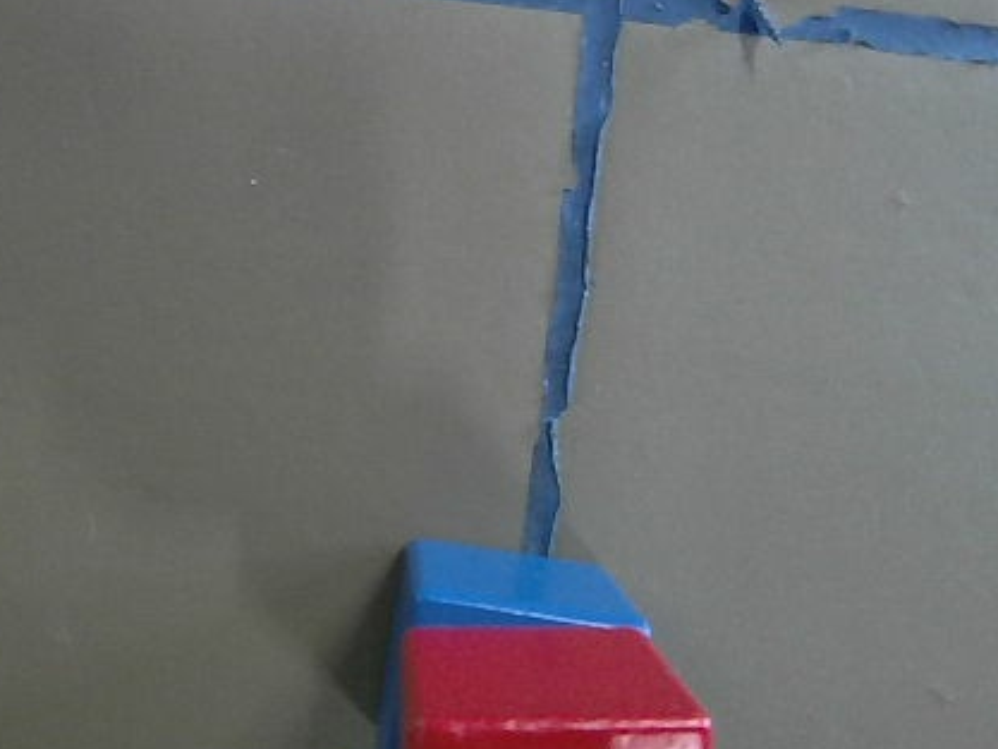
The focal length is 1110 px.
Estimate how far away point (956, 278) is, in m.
0.281
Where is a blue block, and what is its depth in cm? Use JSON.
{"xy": [458, 585], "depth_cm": 24.2}
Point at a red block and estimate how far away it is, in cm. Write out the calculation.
Pixel: (496, 697)
Edge pixels: (406, 678), (710, 729)
Apparent span = √((710 − 406)² + (729 − 678)²) = 308 px
True span ≈ 5.1 cm
Depth = focal length × true span ÷ apparent span = 1110 × 5.1 ÷ 308 = 18.4 cm
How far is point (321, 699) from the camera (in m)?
0.278
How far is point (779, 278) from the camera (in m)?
0.279
